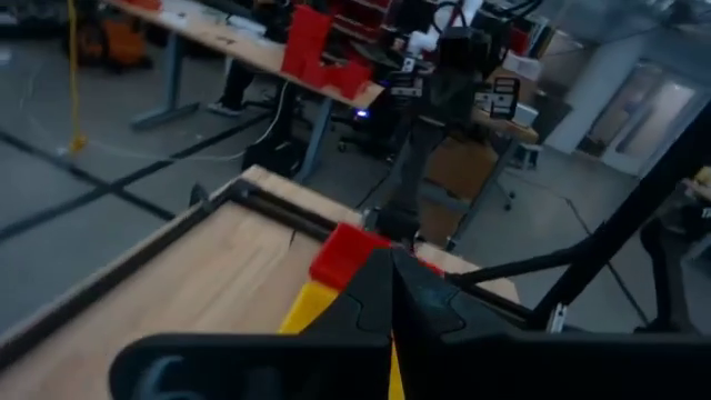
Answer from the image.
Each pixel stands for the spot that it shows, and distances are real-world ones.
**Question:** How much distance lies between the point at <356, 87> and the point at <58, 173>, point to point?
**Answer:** It's about 1.76 meters.

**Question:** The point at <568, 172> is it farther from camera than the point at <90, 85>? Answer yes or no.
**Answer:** Yes

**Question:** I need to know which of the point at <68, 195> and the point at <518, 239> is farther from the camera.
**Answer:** The point at <518, 239> is further away.

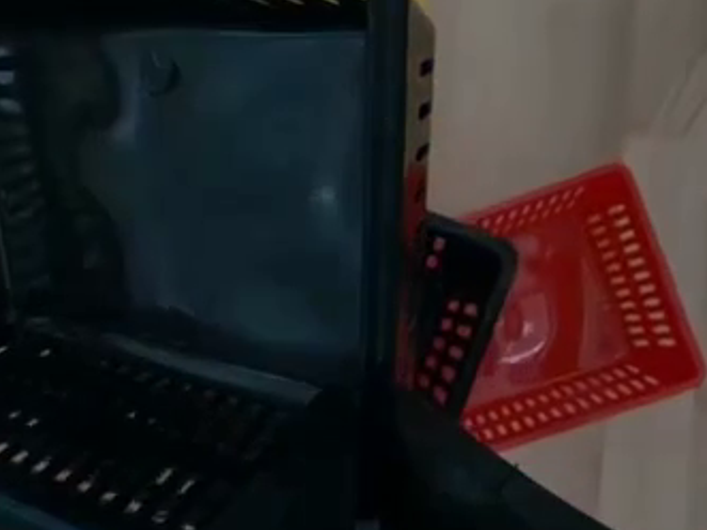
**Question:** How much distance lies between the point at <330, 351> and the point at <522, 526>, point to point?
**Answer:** It's about 0.11 meters.

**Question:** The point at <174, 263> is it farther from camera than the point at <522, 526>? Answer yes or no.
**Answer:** Yes

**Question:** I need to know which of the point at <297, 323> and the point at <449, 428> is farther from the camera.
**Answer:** The point at <297, 323> is further away.

